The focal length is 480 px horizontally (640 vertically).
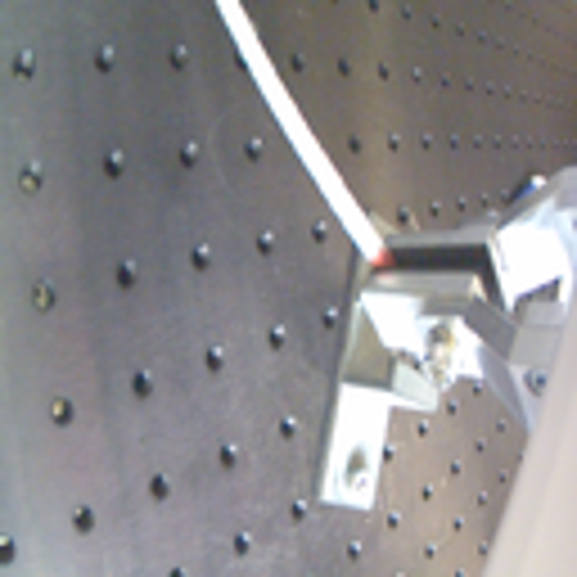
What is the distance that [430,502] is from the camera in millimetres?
215

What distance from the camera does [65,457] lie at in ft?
0.399

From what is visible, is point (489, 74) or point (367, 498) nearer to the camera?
point (367, 498)

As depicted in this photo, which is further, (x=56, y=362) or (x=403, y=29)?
(x=403, y=29)

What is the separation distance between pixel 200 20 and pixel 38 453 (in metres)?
0.113

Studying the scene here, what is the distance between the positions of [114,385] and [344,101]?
12.0 centimetres

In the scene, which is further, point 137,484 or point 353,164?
point 353,164

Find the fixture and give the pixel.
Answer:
[371, 394]

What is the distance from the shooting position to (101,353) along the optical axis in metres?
0.129

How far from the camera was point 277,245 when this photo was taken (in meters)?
0.165

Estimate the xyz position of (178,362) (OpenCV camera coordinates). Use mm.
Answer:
(-33, 16, 143)

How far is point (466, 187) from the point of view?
23.8 centimetres

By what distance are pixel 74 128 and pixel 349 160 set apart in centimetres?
10.6

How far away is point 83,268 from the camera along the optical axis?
0.126m

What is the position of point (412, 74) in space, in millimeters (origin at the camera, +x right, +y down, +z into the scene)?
(60, -78, 215)

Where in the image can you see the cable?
(304,137)

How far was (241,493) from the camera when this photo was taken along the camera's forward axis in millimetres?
154

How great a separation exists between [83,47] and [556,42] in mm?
367

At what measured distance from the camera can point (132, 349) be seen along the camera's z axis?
0.135 m
